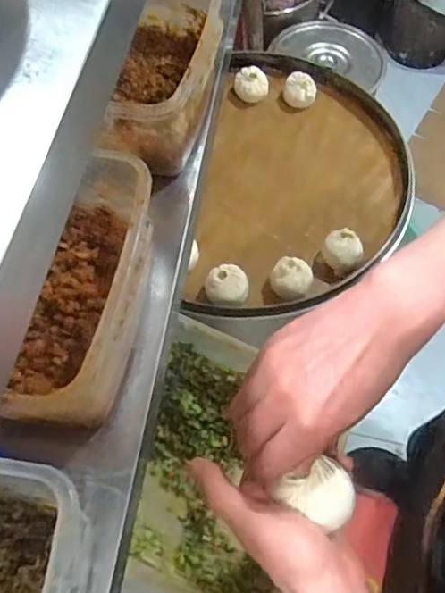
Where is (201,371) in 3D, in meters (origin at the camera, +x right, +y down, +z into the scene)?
(-0.022, 0.084, 0.716)

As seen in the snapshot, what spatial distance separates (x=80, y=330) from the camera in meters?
0.452

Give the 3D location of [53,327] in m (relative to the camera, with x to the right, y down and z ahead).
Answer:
(-0.127, 0.018, 0.453)

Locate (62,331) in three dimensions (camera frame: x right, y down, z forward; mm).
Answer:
(-120, 22, 454)

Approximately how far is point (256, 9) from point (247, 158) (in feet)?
0.883

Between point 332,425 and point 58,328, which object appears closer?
point 332,425

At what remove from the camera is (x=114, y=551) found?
1.458ft

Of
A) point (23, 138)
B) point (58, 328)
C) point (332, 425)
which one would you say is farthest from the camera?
point (58, 328)

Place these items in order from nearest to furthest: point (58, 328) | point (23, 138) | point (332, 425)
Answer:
point (23, 138), point (332, 425), point (58, 328)

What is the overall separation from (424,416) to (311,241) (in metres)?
0.833

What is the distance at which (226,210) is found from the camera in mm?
809

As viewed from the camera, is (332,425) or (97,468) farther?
(97,468)

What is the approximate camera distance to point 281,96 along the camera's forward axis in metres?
0.875

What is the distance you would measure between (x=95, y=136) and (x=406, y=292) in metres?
0.313

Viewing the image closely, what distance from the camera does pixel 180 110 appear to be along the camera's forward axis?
484 mm

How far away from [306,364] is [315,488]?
0.098 meters

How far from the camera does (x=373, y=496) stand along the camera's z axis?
1.363 metres

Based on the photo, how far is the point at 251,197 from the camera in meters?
0.824

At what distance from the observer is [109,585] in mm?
435

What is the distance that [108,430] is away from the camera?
0.467 m

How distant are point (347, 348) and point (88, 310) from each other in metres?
0.201

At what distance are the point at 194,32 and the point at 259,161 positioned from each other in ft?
0.951
